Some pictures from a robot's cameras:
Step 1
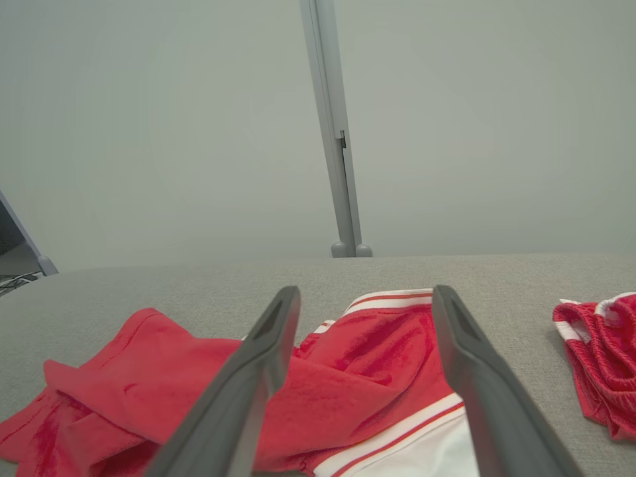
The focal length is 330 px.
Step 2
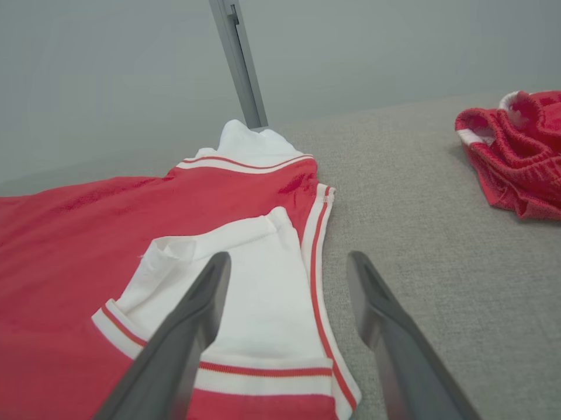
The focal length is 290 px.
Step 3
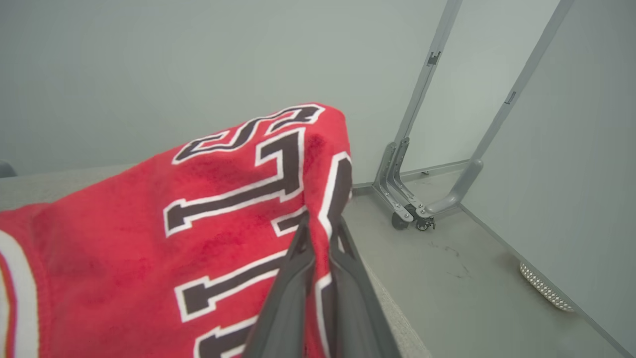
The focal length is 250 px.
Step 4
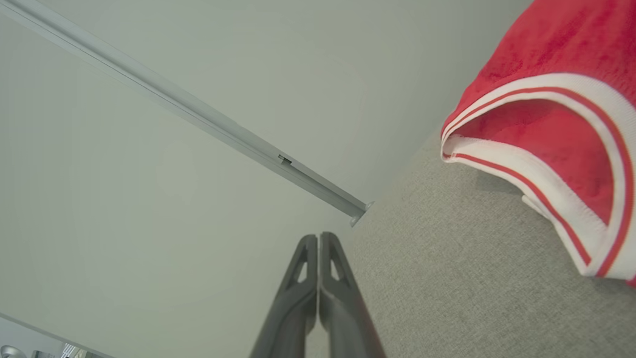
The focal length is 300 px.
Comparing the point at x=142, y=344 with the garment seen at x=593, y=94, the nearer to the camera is the garment seen at x=593, y=94.
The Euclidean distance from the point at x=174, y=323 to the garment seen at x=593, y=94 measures 46.1 inches.
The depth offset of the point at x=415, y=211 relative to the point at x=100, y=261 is -21.3 inches.
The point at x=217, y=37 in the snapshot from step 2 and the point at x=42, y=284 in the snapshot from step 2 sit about 24.6 inches from each other.
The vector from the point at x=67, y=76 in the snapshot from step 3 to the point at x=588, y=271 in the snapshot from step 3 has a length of 44.8 inches.
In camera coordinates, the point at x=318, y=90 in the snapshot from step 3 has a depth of 25.0 inches.
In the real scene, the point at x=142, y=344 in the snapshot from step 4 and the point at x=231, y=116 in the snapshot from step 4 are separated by 36.2 inches, point to point.
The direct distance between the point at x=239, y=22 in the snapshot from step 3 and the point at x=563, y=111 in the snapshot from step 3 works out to 28.8 inches.
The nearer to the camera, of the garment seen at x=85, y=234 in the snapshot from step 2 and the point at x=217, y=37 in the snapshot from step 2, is the garment seen at x=85, y=234 in the snapshot from step 2.
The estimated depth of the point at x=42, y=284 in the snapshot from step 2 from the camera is 8.9 inches.
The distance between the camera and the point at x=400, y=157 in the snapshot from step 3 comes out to 34.8 inches.
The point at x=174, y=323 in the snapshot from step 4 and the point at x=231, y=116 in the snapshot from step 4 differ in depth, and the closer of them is the point at x=231, y=116 in the snapshot from step 4.
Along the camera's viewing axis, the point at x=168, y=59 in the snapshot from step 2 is 27.5 inches out.
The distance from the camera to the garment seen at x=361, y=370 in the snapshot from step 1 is 9.1 inches.
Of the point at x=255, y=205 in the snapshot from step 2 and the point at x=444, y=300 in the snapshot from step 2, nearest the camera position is the point at x=444, y=300 in the snapshot from step 2.
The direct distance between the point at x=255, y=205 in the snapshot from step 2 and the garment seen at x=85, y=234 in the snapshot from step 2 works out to 6.6 inches.
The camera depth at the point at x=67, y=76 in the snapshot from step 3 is 16.7 inches.
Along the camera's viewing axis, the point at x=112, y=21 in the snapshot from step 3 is 16.0 inches out.
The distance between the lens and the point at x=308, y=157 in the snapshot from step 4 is 29.7 inches.
